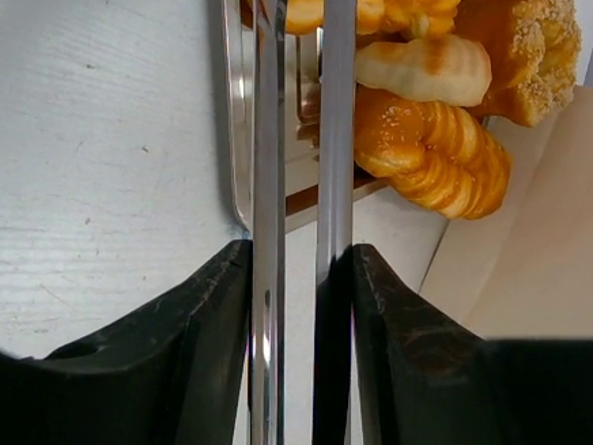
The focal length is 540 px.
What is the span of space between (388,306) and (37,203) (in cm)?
18.5

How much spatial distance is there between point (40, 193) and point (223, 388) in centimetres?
15.3

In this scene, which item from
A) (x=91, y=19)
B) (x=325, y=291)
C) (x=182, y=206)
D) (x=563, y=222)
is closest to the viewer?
(x=325, y=291)

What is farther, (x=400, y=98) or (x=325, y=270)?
(x=400, y=98)

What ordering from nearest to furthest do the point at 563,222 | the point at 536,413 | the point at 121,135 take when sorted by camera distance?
the point at 536,413 → the point at 121,135 → the point at 563,222

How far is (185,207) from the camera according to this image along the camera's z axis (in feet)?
0.95

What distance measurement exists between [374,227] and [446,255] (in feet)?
0.43

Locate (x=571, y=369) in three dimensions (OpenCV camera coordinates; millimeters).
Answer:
(17, 9, 32)

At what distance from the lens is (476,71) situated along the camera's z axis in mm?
336

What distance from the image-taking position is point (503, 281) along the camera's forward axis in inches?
19.52

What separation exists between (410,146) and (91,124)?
212 mm

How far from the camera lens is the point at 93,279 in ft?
0.85

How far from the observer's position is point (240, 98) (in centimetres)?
28.7

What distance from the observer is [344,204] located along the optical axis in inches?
5.56

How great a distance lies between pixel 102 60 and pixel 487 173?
0.35 meters

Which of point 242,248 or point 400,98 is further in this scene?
point 400,98

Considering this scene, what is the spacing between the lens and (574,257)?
1.505 ft

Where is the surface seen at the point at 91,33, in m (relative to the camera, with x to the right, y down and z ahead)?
(-0.087, -0.081, 0.227)

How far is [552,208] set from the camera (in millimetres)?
479

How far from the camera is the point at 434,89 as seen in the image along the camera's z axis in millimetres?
328

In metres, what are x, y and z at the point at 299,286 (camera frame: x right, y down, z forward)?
(0.003, 0.045, 0.386)

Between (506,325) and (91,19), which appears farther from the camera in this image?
(506,325)

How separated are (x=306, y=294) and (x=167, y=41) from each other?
209 mm
